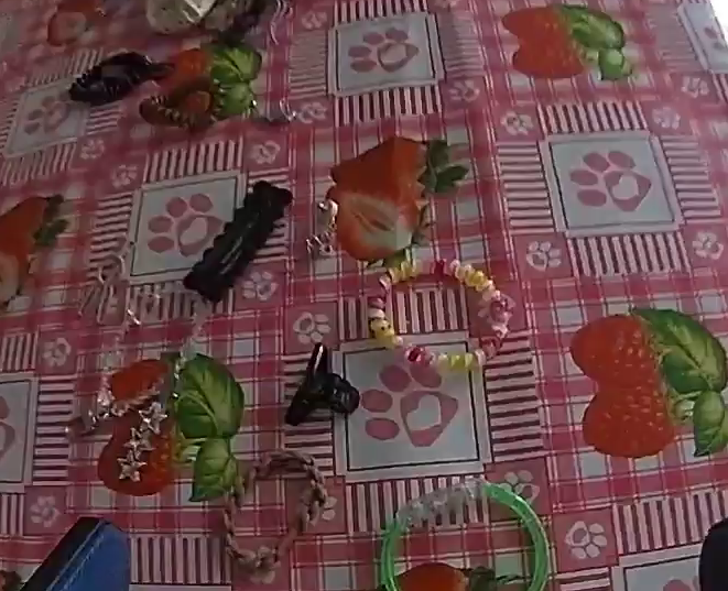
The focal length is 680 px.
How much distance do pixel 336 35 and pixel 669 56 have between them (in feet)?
0.764

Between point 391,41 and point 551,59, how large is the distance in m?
0.109

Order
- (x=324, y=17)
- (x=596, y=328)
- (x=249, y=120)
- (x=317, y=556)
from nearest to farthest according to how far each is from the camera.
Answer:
1. (x=317, y=556)
2. (x=596, y=328)
3. (x=249, y=120)
4. (x=324, y=17)

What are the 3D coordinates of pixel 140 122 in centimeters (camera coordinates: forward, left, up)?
(44.7, 15.7, 12.2)

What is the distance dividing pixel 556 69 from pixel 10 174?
393mm

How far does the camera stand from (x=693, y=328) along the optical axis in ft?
1.080

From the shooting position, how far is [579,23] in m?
0.434

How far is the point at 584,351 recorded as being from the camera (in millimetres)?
332

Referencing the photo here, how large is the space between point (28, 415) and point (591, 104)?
394 mm

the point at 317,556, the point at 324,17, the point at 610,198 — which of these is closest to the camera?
the point at 317,556

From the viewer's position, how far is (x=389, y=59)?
1.432 feet

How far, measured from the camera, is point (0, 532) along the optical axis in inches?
13.09

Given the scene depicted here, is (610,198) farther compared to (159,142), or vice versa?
(159,142)

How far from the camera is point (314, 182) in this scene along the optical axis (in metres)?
0.402

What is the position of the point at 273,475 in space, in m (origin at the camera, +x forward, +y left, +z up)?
(0.327, 0.046, -0.089)

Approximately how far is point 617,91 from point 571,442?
0.232m

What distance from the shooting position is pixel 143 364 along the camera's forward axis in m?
0.364

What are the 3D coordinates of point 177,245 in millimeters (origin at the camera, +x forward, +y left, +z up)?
(396, 112, 30)

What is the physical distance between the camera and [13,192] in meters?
0.440

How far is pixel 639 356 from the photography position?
0.327 metres

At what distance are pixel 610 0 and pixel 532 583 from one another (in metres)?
0.399

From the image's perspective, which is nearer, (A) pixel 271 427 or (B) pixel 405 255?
(A) pixel 271 427

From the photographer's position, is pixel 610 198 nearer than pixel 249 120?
Yes
